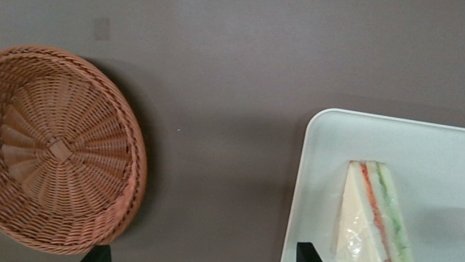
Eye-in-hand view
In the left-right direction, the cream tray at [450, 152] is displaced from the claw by 0.294 meters right.
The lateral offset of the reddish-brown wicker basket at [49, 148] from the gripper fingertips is 0.254 meters left.
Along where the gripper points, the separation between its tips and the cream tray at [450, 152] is 0.226 meters.
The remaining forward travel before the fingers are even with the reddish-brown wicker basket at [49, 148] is 0.313 meters.
